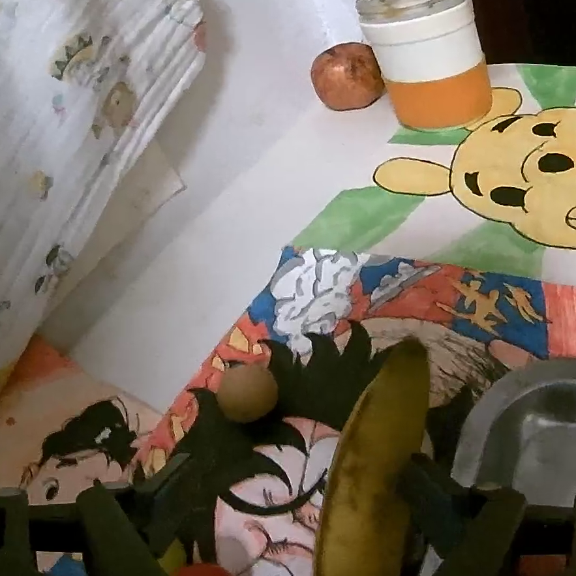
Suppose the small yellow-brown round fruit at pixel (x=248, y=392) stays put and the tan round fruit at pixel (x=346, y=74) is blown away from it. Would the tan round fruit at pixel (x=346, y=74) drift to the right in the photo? Yes
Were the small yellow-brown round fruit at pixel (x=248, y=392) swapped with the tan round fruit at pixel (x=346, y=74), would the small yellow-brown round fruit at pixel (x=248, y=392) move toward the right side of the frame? Yes
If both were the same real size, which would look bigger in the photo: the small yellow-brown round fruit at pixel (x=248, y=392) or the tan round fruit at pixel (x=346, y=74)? The small yellow-brown round fruit
